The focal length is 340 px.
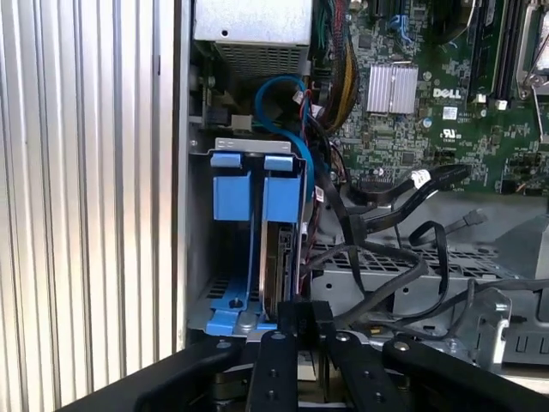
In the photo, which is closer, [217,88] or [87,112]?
[217,88]

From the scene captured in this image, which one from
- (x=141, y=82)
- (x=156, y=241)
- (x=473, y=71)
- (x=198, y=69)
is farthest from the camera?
(x=156, y=241)

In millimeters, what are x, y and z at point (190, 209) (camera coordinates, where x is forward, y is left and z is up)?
(208, 52, 1)

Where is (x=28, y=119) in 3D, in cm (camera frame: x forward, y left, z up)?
(34.5, 25.4, 9.3)

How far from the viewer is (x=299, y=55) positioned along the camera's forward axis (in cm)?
19.5

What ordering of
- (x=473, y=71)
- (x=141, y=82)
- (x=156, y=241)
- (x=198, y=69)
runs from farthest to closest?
(x=156, y=241) → (x=141, y=82) → (x=473, y=71) → (x=198, y=69)

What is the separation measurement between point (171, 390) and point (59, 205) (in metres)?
0.34

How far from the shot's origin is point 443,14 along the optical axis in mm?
267

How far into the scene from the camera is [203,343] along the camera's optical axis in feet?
0.35

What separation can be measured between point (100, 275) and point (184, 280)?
0.736ft

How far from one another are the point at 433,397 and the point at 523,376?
0.791 feet

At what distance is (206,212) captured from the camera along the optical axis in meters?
0.25

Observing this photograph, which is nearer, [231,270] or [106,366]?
[231,270]

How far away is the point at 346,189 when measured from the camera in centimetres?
33.2

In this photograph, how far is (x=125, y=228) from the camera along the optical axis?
0.36 meters

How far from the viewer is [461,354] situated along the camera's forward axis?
0.795 ft

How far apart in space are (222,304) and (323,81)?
0.21 m

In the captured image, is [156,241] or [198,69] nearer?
[198,69]

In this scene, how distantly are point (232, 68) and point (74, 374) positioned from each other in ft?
1.27

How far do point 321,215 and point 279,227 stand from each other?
0.15 m

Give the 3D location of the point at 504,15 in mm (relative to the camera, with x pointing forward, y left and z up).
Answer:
(283, -193, 164)

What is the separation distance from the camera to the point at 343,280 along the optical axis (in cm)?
26.7

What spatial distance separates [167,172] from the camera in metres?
0.36
